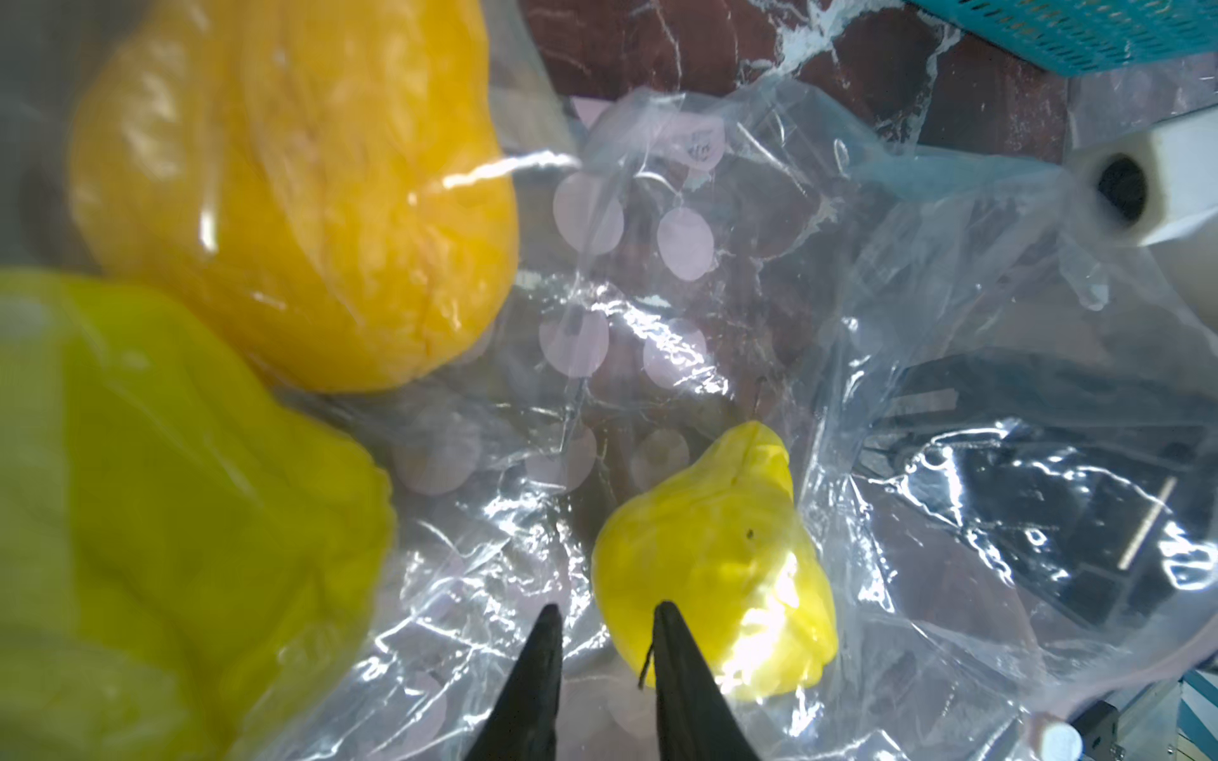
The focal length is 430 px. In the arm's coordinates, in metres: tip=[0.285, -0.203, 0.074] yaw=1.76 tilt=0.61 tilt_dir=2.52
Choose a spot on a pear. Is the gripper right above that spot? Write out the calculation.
Pear: pixel (708, 543)
Where the gripper would land: (531, 523)
Offset right in the picture: about 0.037 m
Offset up in the picture: about 0.004 m
Picture right, in the arm's axes = (cos(yaw), sin(yaw)) = (cos(1.76), sin(1.76)) = (-0.188, 0.982)
Picture up, in the arm's axes = (-sin(yaw), cos(yaw)) = (-0.982, -0.188)
Move = offset right * picture right + offset up * picture up = 0.037 * (-0.188, 0.982) + 0.004 * (-0.982, -0.188) = (-0.011, 0.036) m
New position = tip + move = (0.285, -0.203) + (-0.011, 0.036) = (0.274, -0.167) m
Length of the move = sqrt((-0.011)^2 + 0.036^2) = 0.038 m
Lined up (within 0.02 m)? 0.038 >= 0.02, so no
